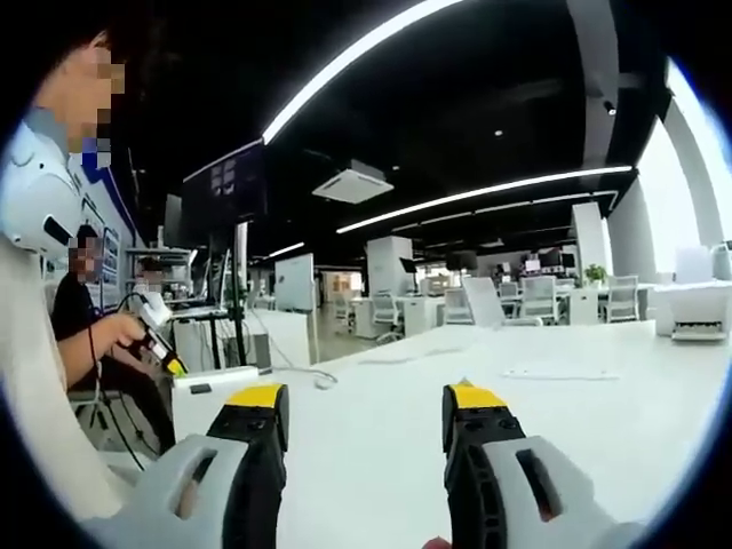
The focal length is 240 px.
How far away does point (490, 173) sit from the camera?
11.042 ft

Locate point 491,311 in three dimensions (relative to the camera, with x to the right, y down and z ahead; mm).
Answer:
(825, 217, 1418)

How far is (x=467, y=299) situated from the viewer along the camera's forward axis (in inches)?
52.00

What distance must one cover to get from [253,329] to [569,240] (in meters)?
6.30

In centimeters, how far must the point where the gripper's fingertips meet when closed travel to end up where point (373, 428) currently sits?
24.5

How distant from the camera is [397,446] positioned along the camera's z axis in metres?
0.26

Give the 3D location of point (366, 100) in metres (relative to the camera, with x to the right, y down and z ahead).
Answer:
(0.014, -1.812, 1.959)

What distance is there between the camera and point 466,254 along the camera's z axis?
408.3 cm

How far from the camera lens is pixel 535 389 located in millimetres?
333

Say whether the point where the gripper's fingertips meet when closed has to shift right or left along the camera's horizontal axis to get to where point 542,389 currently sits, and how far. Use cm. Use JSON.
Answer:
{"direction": "right", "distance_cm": 31.9}

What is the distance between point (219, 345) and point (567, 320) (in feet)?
12.02

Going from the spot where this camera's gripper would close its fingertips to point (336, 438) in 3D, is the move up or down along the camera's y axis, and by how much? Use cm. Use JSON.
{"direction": "down", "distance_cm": 16.8}

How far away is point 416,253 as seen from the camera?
5.12 metres

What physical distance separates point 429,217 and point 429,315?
2.14 meters

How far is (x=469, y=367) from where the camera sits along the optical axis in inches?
20.51

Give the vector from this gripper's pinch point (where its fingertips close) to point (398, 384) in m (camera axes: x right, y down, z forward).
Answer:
(0.060, 0.171, 0.348)

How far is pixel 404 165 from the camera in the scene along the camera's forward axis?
10.829 feet

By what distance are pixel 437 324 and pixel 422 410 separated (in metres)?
3.71

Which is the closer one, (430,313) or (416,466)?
(416,466)

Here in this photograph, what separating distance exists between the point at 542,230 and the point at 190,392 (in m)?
6.10

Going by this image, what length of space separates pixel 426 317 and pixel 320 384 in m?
3.33

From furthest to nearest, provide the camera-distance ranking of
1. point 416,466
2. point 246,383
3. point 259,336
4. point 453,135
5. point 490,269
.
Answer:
point 490,269, point 453,135, point 259,336, point 246,383, point 416,466

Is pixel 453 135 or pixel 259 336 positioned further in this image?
pixel 453 135

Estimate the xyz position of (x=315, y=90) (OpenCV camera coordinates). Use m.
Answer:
(-0.401, -1.505, 1.471)

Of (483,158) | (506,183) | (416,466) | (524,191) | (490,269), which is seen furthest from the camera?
(490,269)

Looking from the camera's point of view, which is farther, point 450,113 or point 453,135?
point 453,135

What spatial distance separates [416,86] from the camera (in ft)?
5.72
